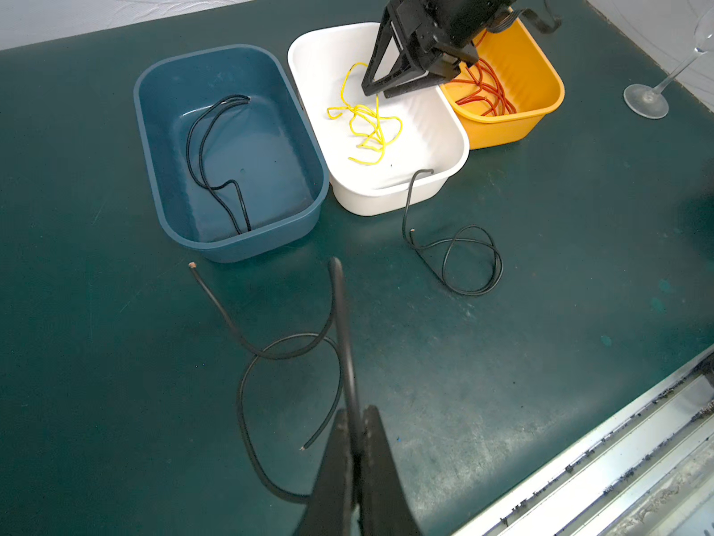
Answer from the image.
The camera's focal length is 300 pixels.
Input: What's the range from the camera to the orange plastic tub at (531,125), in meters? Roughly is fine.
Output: Somewhere near 0.38 m.
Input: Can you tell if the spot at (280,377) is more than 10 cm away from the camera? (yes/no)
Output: yes
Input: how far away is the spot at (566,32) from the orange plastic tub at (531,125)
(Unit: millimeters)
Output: Just about 302 mm.
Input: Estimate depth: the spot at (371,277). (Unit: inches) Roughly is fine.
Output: About 13 in from the camera.
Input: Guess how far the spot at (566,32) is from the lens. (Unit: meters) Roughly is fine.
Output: 0.53 m or so.
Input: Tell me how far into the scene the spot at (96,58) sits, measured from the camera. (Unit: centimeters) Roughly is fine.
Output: Maybe 42 cm.
